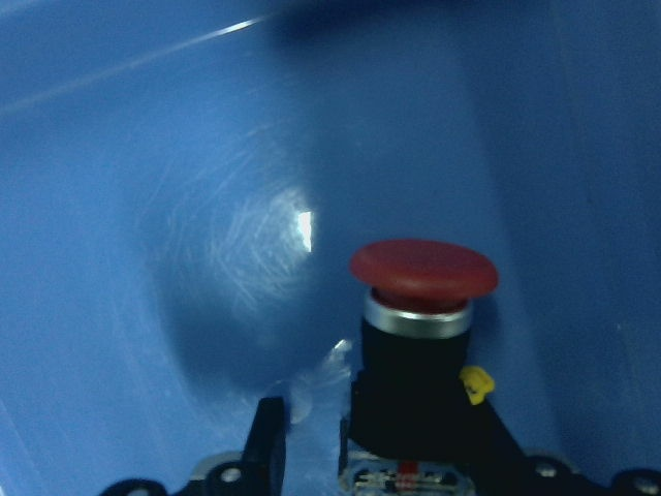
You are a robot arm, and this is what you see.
Question: depth of pixel (378, 353)
Measure in cm.
Answer: 13.4 cm.

Question: depth of pixel (214, 315)
Measure in cm.
Answer: 15.5 cm.

Question: depth of pixel (549, 473)
Measure in cm.
Answer: 10.6 cm.

Question: depth of pixel (206, 119)
Measure in cm.
Answer: 14.3 cm.

Question: depth of pixel (101, 131)
Measure in cm.
Answer: 14.4 cm.

Question: depth of pixel (9, 419)
Measure in cm.
Answer: 16.3 cm.

Question: Give the depth of pixel (132, 327) relative to the camera. Measure in cm.
Answer: 15.6 cm.

